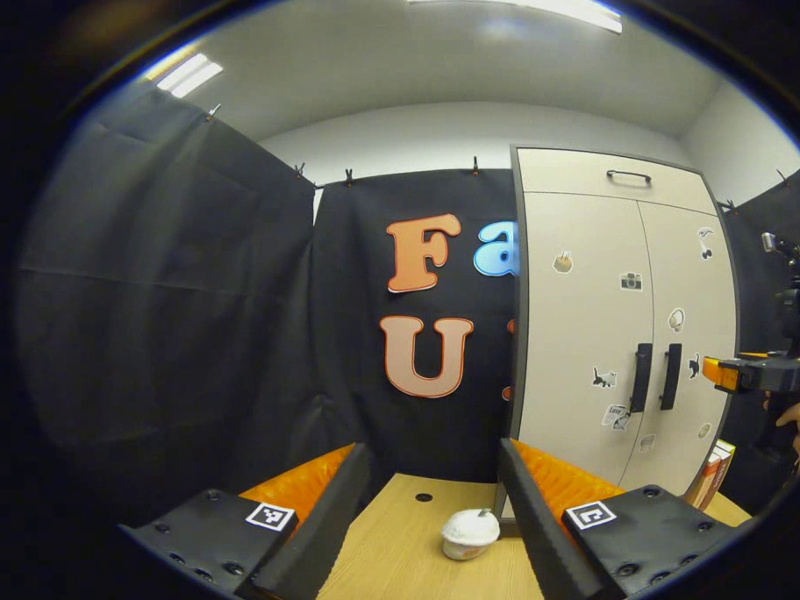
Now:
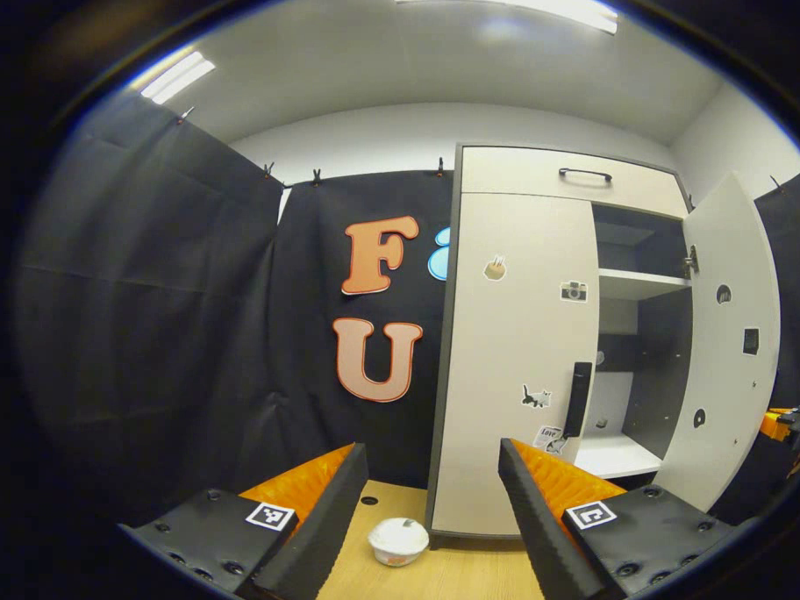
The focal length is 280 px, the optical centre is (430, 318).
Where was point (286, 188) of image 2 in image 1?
[318, 188]
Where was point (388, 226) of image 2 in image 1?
[430, 224]
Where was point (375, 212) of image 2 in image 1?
[415, 211]
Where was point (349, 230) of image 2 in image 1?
[390, 228]
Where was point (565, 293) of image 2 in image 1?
[624, 283]
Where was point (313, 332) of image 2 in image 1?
[359, 331]
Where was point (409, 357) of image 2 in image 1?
[460, 351]
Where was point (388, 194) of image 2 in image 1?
[426, 193]
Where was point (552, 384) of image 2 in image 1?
[617, 365]
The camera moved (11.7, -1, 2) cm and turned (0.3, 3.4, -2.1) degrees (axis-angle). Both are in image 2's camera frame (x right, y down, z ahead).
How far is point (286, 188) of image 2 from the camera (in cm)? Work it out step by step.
In image 1: (318, 188)
Lens distortion: too large to triangulate
Estimated depth ≈ 111.6 cm
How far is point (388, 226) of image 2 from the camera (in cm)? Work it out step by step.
In image 1: (430, 224)
Lens distortion: too large to triangulate
Estimated depth ≈ 103.8 cm
